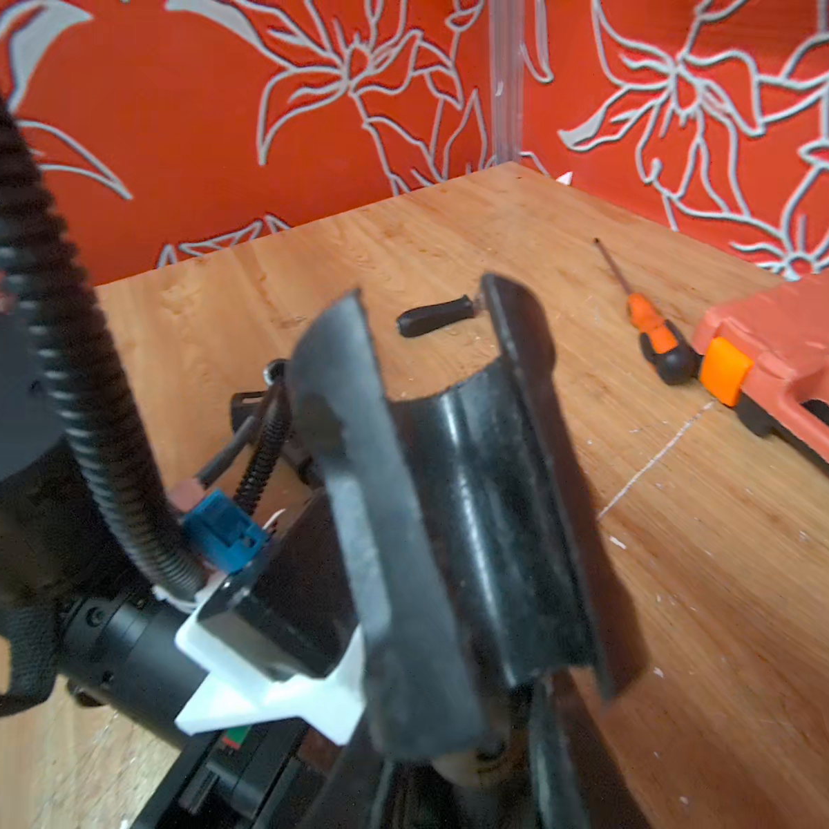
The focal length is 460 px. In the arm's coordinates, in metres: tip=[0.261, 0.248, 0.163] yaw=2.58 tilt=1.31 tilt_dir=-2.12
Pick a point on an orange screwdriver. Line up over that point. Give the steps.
Orange screwdriver: pixel (666, 349)
Going straight down, the gripper lands at: (490, 822)
Offset right in the picture: about 0.143 m
Offset up in the picture: about 0.264 m
Picture right, in the arm's axes = (cos(yaw), sin(yaw)) = (cos(2.58), sin(2.58)) = (-0.846, 0.533)
Picture up, in the arm's axes = (-sin(yaw), cos(yaw)) = (-0.533, -0.846)
Move = offset right * picture right + offset up * picture up = 0.143 * (-0.846, 0.533) + 0.264 * (-0.533, -0.846) = (-0.262, -0.147) m
New position = tip + move = (0.261, 0.248) + (-0.262, -0.147) = (-0.001, 0.101) m
Distance to move = sqrt((-0.262)^2 + (-0.147)^2) = 0.300 m
Lined up to begin with (within 0.02 m)? 0.300 >= 0.02, so no
